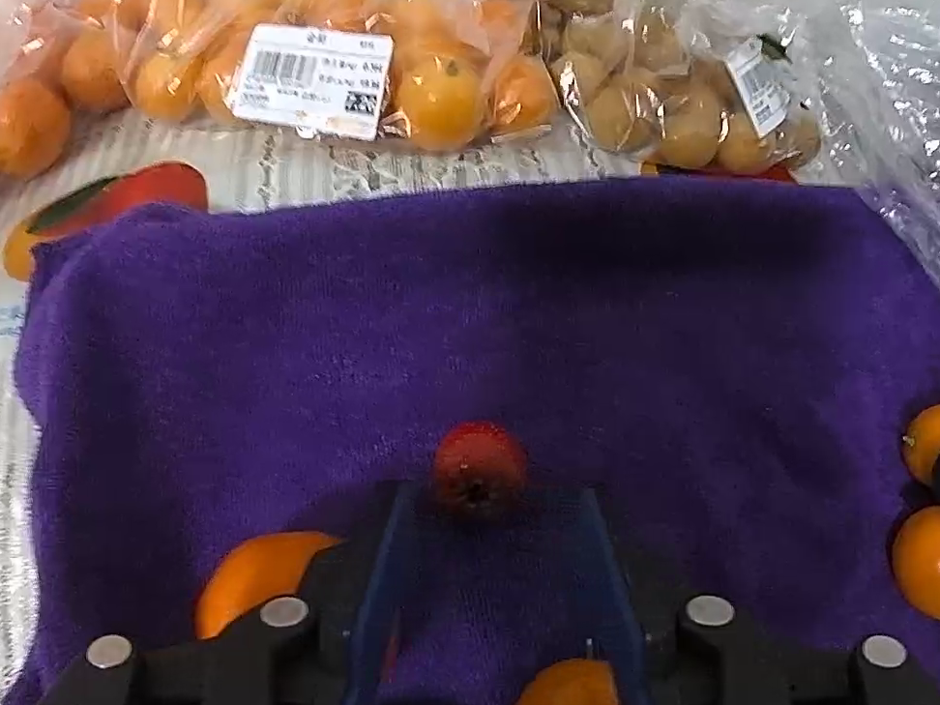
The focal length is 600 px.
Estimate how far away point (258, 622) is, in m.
0.072
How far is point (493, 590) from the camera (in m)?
0.139
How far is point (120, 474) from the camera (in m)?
0.122
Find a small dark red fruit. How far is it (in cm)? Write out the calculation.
Location: (481, 464)
Endpoints: (432, 470), (526, 470)
Apparent size = 526 − 432 = 94 px
Physical size ≈ 2.2 cm
Distance = focal length × physical size / apparent size = 600 × 2.2 / 94 = 14.0 cm
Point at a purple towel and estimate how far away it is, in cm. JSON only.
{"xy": [727, 355], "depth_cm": 18.1}
